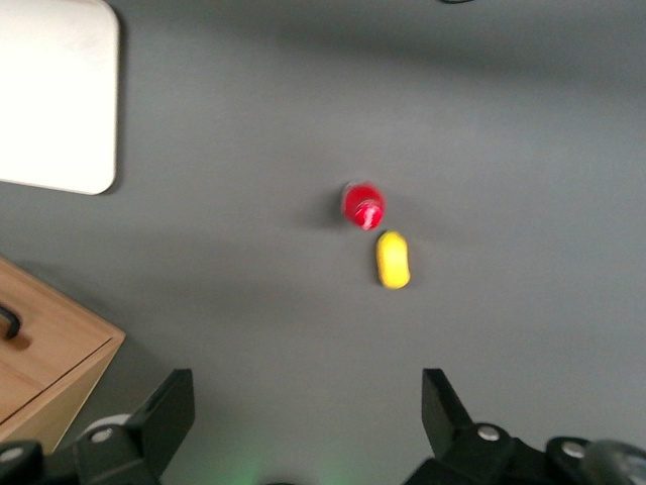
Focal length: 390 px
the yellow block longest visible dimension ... 3 inches
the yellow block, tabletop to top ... 2 inches
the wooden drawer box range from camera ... 21 inches
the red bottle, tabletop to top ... 7 inches
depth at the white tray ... 21 inches
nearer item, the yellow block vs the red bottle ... The red bottle
